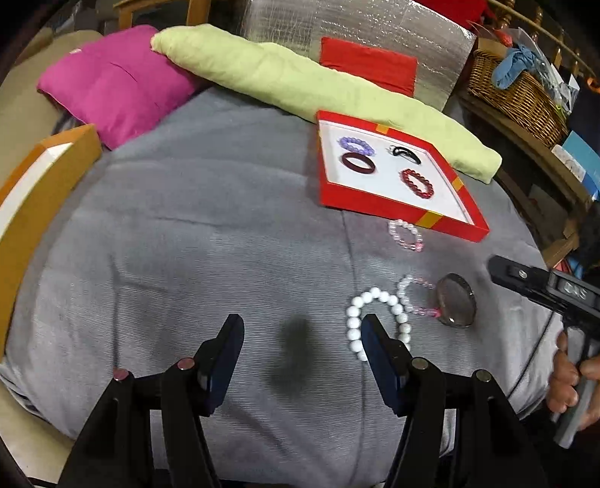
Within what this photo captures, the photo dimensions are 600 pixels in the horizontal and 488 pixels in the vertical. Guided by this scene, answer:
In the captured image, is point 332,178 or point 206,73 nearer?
point 332,178

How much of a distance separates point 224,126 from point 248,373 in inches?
14.26

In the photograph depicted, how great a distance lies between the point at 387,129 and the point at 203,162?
14.41 inches

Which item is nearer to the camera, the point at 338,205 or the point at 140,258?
the point at 140,258

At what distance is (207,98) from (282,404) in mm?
518

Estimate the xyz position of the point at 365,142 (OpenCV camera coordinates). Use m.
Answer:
(0.115, -0.180, 0.373)

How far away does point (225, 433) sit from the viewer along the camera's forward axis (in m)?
0.110

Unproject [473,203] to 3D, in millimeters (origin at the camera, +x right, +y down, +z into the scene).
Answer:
(287, -73, 305)

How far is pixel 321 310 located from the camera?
174 millimetres

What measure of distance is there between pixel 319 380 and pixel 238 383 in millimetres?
56

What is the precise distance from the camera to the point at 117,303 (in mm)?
141

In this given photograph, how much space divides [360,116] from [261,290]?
1.334 feet

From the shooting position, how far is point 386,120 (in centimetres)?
42.0

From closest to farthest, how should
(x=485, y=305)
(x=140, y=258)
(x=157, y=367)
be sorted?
(x=157, y=367) → (x=140, y=258) → (x=485, y=305)

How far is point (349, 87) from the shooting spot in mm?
409

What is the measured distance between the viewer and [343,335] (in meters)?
0.165

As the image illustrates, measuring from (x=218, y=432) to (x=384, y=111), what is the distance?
565 millimetres

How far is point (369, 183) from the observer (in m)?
0.296

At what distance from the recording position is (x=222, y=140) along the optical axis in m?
0.309

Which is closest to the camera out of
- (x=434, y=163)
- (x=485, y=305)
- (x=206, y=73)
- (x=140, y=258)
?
(x=140, y=258)

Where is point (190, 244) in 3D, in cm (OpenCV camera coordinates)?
(-9.6, -0.1, 18.7)

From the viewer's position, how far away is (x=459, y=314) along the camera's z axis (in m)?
0.192

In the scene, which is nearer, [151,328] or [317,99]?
[151,328]
